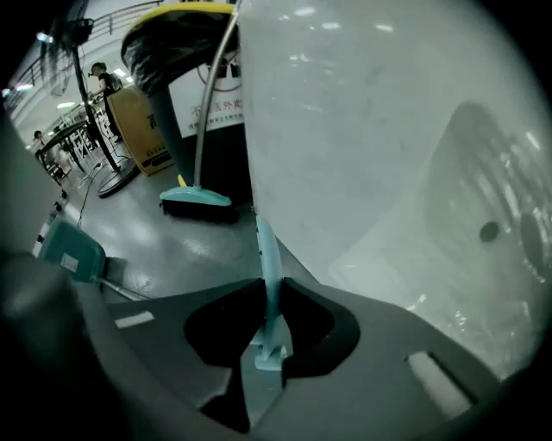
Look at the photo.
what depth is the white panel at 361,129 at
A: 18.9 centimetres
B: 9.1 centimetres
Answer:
B
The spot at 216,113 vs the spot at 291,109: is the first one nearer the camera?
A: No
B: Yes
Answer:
A
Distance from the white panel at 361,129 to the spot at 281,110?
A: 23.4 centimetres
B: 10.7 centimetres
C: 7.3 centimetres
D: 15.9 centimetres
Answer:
B
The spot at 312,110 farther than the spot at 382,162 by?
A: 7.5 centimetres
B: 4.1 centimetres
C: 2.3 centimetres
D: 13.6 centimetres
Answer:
C
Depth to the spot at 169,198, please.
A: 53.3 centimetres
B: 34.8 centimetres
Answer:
B
